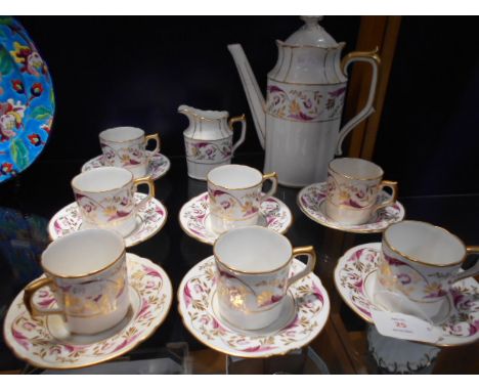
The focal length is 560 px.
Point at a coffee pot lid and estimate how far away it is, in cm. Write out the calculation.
Pixel: (311, 35)
Edges: (293, 33), (334, 39)
Apparent size = √((334 - 293)² + (39 - 33)²) = 41 px
Actual size ≈ 4.6 cm
Depth = focal length × actual size / apparent size = 560 × 4.6 / 41 = 62.8 cm
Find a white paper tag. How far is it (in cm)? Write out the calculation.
Pixel: (404, 327)
Edges: (373, 318), (440, 336)
Apparent size = √((440 - 373)² + (336 - 318)²) = 69 px
Actual size ≈ 6.2 cm
Depth = focal length × actual size / apparent size = 560 × 6.2 / 69 = 50.3 cm
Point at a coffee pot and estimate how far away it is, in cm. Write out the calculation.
Pixel: (304, 102)
Edges: (292, 186), (316, 16)
Apparent size = √((316 - 292)² + (186 - 16)²) = 172 px
Actual size ≈ 19.8 cm
Depth = focal length × actual size / apparent size = 560 × 19.8 / 172 = 64.5 cm
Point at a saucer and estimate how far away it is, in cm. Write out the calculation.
Pixel: (258, 341)
Edges: (178, 309), (325, 321)
Apparent size = √((325 - 178)² + (321 - 309)²) = 147 px
Actual size ≈ 13.1 cm
Depth = focal length × actual size / apparent size = 560 × 13.1 / 147 = 49.9 cm
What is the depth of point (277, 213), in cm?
63.1
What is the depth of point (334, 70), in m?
0.62
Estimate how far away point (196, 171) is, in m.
0.71
